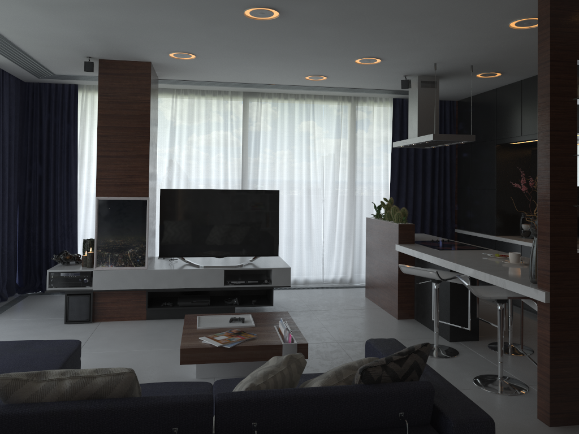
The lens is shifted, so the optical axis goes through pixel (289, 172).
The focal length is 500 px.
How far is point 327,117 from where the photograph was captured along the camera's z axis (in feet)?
22.2

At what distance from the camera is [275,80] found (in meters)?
5.78

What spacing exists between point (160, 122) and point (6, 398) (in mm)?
5007

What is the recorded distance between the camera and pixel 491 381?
3411 millimetres

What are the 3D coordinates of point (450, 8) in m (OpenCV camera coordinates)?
(1.08, -1.11, 3.36)

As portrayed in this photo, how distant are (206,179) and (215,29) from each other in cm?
289

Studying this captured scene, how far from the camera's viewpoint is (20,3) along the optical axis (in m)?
3.37

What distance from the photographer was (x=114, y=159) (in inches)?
192

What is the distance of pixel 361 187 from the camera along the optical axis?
6.82 meters

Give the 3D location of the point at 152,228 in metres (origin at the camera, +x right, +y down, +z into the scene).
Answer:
(-1.47, 0.60, 5.39)

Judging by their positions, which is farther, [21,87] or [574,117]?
[21,87]

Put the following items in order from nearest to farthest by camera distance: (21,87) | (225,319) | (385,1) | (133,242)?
(385,1) → (225,319) → (133,242) → (21,87)

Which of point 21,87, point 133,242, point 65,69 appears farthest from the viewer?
point 21,87

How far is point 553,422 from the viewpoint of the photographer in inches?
111

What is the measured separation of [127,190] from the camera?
4894mm

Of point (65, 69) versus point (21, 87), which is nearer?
point (65, 69)

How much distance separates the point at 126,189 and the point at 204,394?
11.3ft

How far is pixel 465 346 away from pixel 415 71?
273 cm

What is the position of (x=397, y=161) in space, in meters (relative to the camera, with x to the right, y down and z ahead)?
(1.48, -0.14, 6.84)

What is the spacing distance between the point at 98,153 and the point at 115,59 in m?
0.93

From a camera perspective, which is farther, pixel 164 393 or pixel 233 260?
pixel 233 260

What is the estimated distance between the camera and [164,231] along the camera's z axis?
509cm

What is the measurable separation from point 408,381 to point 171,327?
3.16m
